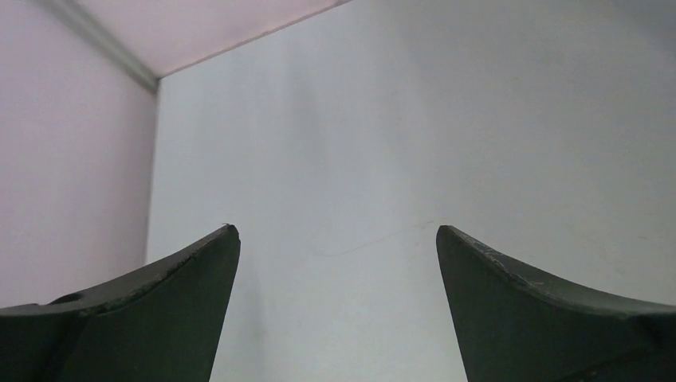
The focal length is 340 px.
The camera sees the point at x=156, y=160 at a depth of 0.532 meters.
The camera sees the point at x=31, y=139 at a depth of 0.408 meters.
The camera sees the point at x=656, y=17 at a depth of 0.384 meters.
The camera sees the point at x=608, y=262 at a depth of 0.305 meters.
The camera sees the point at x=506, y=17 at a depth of 0.446 meters.
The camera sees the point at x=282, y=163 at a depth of 0.458 meters.
